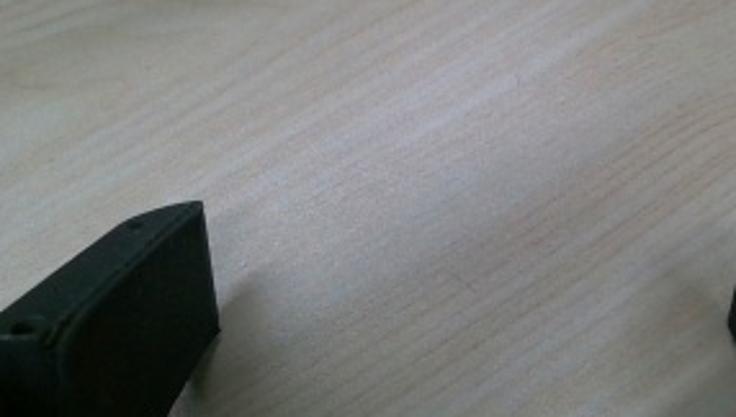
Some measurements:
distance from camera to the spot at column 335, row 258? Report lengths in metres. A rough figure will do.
0.11

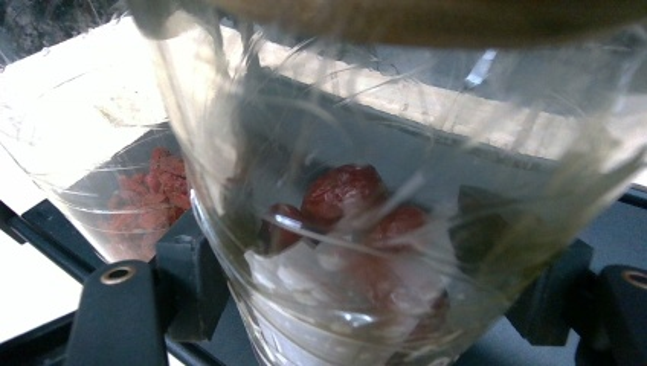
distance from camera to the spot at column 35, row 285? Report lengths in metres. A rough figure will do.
0.17

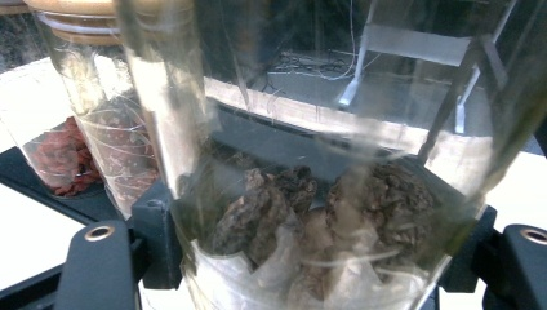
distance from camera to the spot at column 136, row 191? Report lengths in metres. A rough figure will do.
0.17

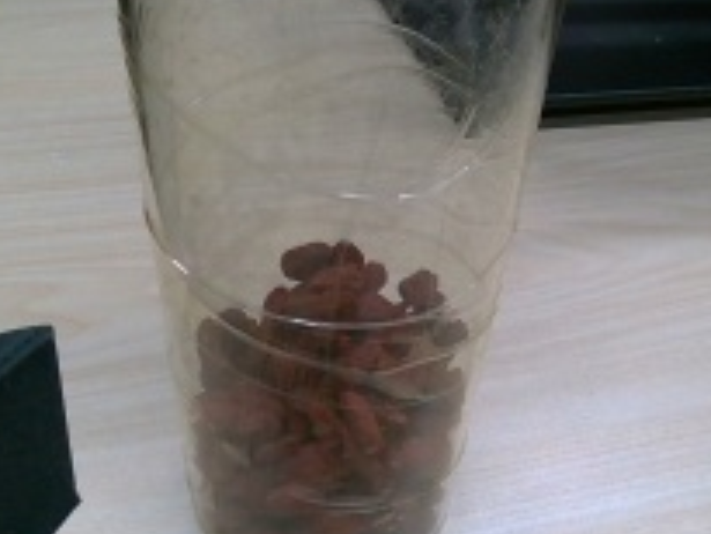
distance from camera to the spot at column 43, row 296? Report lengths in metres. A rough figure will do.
0.24

